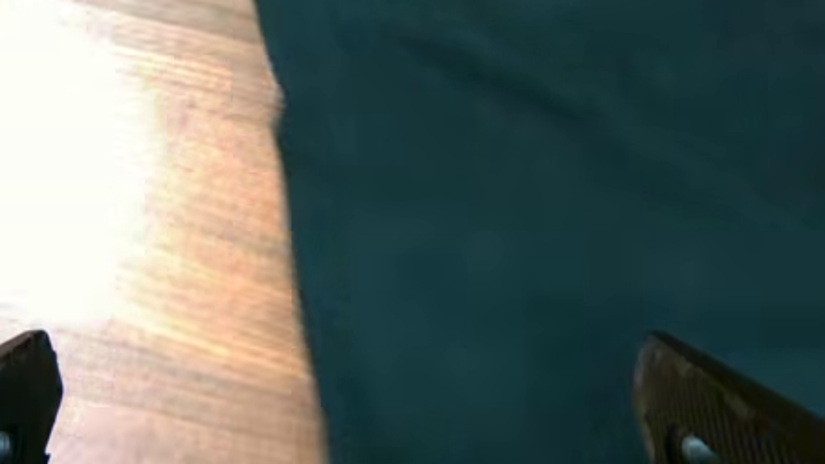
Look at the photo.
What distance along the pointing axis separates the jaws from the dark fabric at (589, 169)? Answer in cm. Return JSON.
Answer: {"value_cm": 17.0}
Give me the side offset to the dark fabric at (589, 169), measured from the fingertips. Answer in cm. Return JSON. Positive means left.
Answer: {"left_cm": -11.0}
